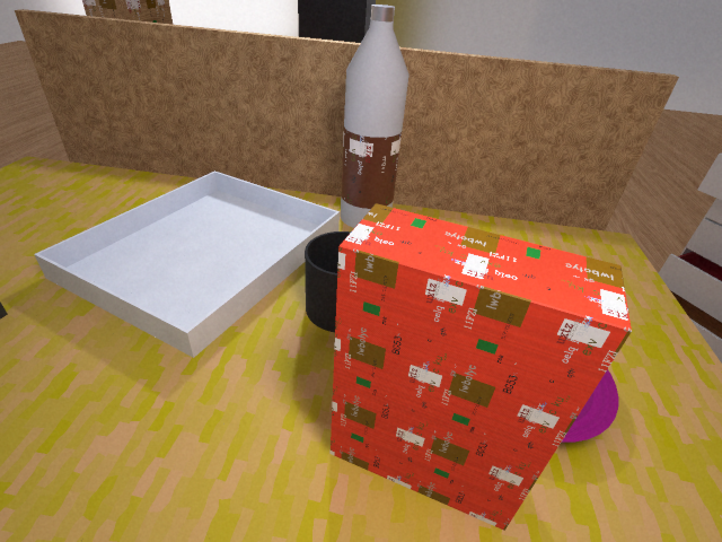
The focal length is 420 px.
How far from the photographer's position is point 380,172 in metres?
0.63

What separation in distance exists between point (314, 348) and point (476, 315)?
28.0 centimetres

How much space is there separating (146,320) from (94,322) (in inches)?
3.01

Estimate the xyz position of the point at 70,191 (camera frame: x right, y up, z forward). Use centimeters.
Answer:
(-50.6, 13.8, 73.0)

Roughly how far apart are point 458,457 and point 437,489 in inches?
2.12

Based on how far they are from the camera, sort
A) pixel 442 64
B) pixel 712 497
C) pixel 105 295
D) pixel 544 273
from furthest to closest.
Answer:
pixel 442 64 > pixel 105 295 > pixel 712 497 > pixel 544 273

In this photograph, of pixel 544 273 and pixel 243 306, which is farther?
pixel 243 306

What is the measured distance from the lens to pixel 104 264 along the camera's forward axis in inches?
22.41

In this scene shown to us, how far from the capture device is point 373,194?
65.5 cm

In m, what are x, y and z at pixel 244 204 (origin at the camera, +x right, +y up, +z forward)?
(-0.202, 0.114, 0.727)

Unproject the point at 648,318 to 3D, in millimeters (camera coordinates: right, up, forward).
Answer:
(383, -64, 559)

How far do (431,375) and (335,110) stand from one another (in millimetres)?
651

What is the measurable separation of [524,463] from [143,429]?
0.33m

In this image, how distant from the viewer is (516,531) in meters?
0.34

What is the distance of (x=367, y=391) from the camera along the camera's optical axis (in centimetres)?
30.7

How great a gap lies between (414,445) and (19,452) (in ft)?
1.11

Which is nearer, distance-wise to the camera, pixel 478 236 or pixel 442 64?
pixel 478 236

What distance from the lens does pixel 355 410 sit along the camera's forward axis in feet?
1.07

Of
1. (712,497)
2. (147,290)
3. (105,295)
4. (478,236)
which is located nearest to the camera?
(478,236)

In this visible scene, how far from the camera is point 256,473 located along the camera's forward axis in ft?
1.18

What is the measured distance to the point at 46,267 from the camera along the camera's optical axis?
52.2 centimetres

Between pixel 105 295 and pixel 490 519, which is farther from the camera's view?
pixel 105 295

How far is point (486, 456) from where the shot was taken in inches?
11.61
